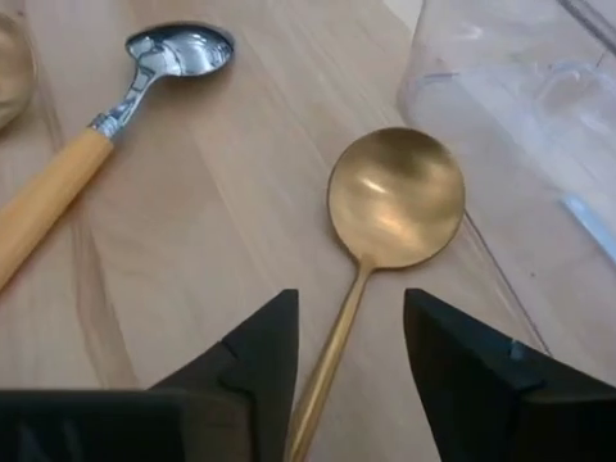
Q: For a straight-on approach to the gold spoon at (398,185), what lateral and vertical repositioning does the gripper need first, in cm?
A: right by 2.1 cm; up by 1.8 cm
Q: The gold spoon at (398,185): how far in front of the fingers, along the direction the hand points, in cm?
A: 5.1 cm
